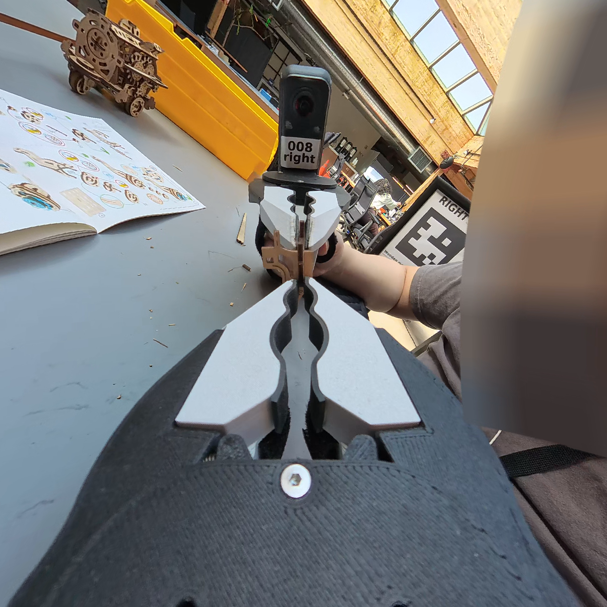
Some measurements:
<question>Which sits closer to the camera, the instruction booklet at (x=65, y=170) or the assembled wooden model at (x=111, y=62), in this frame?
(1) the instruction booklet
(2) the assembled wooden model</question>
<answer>1</answer>
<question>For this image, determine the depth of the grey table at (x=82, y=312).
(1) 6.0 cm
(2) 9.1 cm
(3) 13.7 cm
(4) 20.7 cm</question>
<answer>3</answer>
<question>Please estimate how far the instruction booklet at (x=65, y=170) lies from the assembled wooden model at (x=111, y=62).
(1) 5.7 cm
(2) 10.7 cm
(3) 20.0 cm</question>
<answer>3</answer>
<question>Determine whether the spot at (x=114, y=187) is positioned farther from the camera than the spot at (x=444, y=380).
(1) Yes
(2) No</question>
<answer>2</answer>
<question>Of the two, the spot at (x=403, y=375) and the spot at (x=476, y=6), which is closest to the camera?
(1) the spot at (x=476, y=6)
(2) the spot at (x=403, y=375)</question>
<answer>2</answer>
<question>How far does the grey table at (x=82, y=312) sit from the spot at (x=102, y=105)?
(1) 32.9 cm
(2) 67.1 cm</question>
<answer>1</answer>
